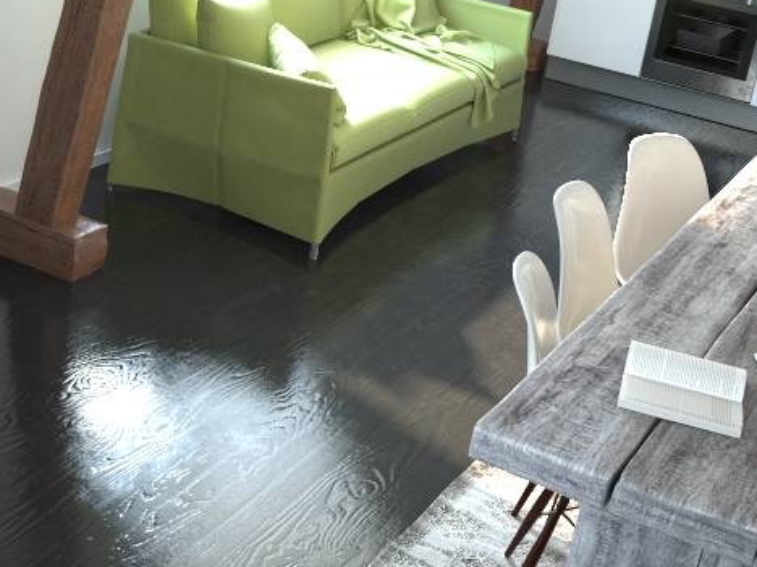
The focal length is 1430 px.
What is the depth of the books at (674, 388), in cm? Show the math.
Endpoints: (622, 376), (743, 409)
Actual size ~ 21.7 cm
Apparent size = sqrt((743 - 622)**2 + (409 - 376)**2) = 125 px
Depth = focal length * actual size / apparent size = 1430 * 21.7 / 125 = 248.2 cm
